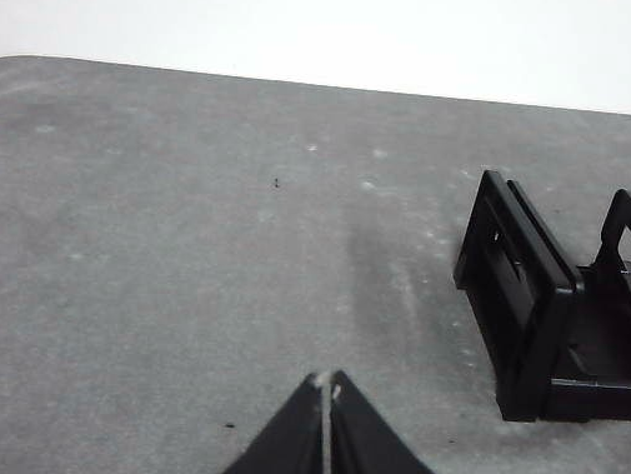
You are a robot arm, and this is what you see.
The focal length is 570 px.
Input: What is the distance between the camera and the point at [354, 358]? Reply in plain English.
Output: It's roughly 29.7cm from the lens.
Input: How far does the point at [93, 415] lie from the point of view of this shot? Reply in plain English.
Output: I'd say 25.2cm.
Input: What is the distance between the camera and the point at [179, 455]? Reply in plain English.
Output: 23.8cm from the camera.
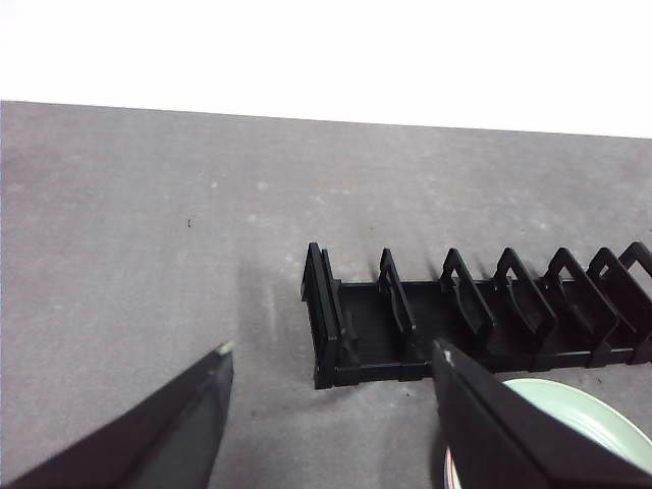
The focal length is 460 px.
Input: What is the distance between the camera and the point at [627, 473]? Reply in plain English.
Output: It's roughly 6.7cm from the lens.
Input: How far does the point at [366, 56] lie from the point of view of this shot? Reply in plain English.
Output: I'd say 73.8cm.
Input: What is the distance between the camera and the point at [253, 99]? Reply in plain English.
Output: 75.9cm from the camera.
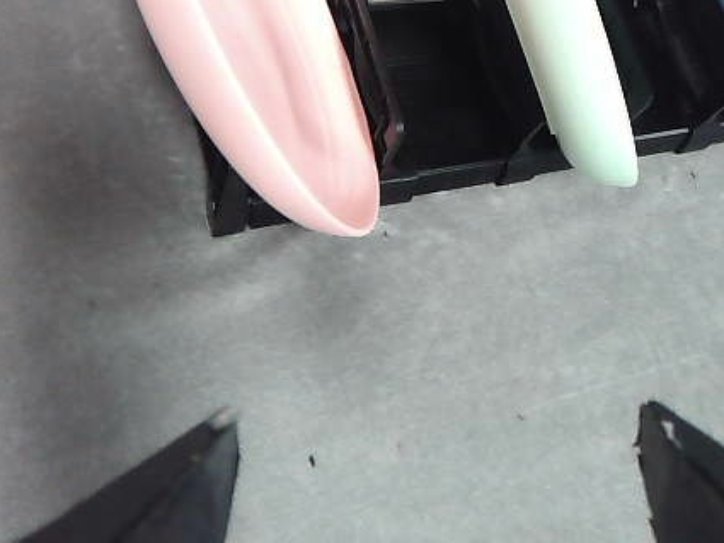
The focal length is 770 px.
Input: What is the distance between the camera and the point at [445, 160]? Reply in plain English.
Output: It's roughly 41.9cm from the lens.
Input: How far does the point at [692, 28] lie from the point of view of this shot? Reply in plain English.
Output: I'd say 47.0cm.
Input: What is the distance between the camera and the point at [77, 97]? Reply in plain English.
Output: 39.4cm from the camera.
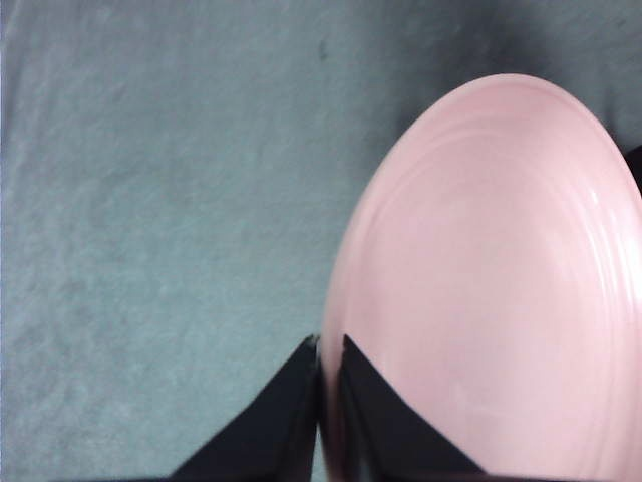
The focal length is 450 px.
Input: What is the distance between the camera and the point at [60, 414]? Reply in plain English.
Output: It's roughly 42.1cm from the lens.
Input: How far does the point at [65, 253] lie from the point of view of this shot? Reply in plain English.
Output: I'd say 43.2cm.
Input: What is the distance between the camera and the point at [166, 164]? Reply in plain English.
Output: 41.6cm from the camera.
